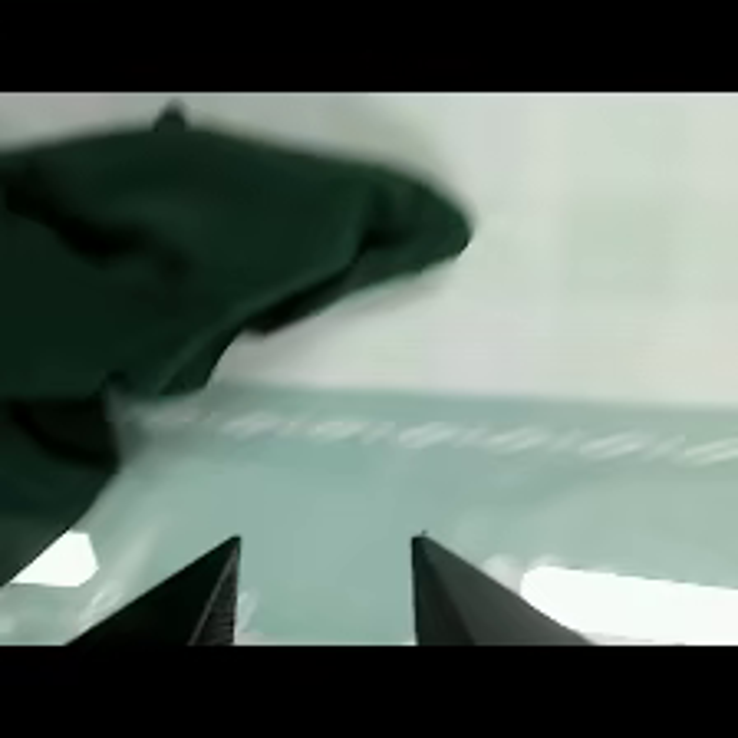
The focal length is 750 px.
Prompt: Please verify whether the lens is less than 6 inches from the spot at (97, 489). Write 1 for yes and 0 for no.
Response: 0

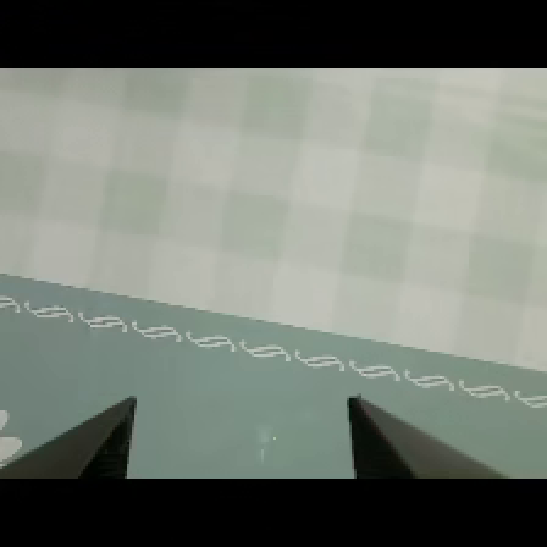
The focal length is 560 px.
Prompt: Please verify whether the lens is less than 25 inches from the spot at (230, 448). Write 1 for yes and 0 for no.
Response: 1

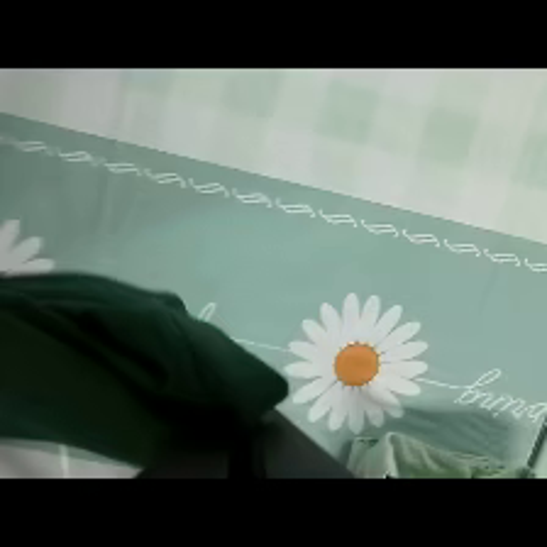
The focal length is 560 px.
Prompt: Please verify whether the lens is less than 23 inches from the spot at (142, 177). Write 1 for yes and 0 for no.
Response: 1

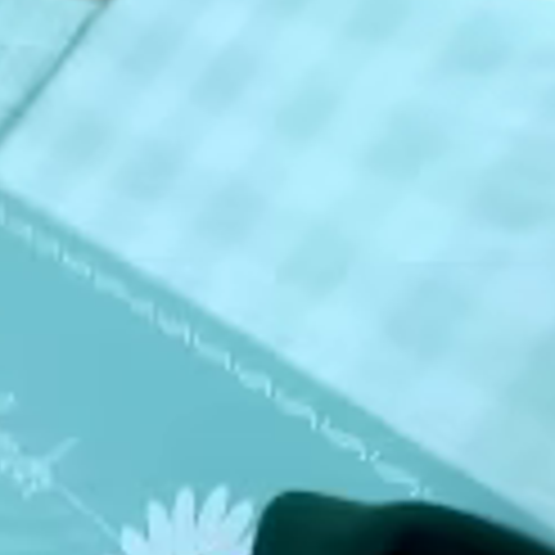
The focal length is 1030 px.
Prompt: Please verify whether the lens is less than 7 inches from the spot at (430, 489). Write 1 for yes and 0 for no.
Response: 0

